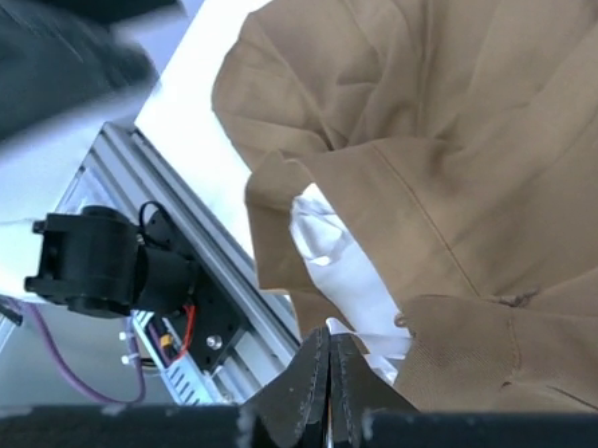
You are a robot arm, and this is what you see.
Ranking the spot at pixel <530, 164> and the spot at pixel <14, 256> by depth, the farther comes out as the spot at pixel <14, 256>.
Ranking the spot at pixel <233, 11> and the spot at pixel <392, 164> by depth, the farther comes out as the spot at pixel <233, 11>.
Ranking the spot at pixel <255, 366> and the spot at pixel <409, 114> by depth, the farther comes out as the spot at pixel <255, 366>.
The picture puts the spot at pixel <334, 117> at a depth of 443 mm.
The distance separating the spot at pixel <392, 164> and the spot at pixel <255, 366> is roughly 228 mm.
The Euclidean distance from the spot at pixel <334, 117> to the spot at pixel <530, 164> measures 178 mm.
